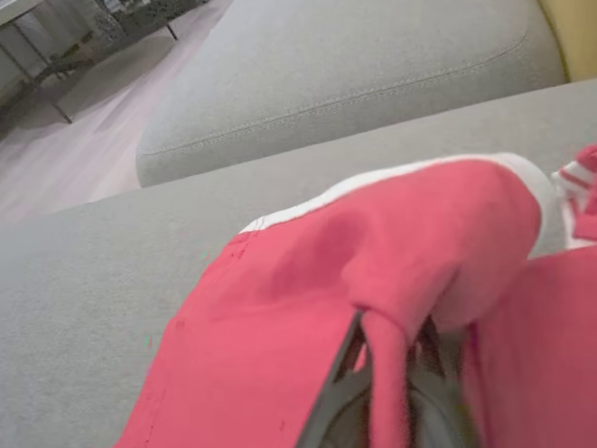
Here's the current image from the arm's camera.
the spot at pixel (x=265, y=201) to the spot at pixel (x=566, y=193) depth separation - 5.6 inches
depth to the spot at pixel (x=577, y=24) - 15.7 inches
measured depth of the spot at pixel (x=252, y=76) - 24.1 inches
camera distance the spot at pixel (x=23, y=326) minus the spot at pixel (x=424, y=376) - 11.2 inches
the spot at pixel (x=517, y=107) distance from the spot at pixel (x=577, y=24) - 6.9 inches
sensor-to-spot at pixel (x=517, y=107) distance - 12.2 inches
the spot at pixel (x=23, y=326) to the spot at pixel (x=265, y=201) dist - 7.8 inches
